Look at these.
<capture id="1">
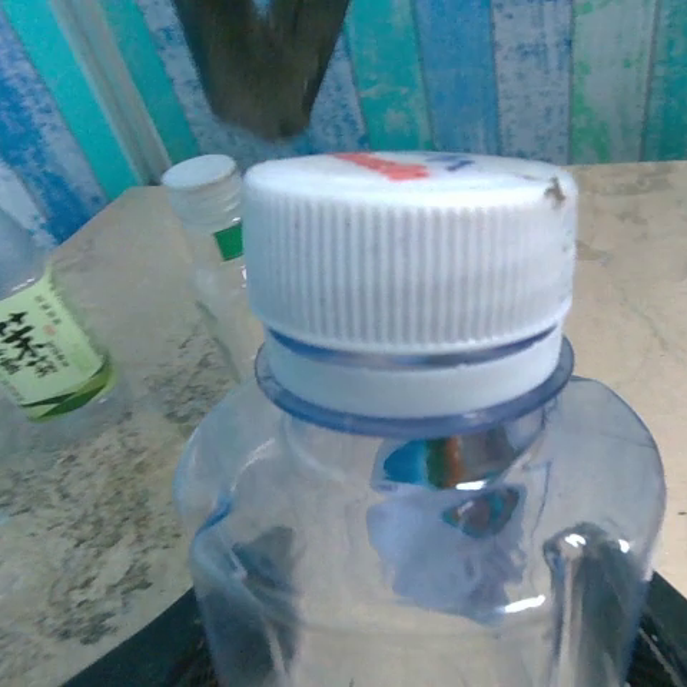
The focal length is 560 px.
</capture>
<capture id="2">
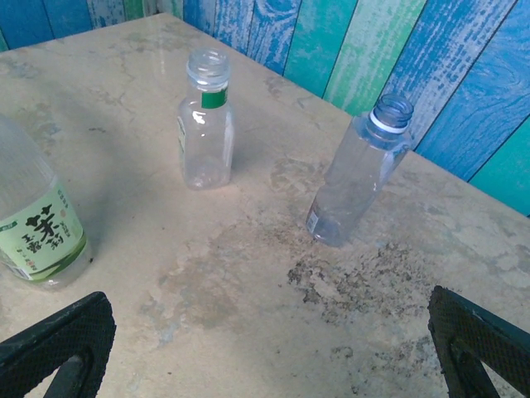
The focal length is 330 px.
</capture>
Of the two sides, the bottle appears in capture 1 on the left.
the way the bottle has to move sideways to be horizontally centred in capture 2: left.
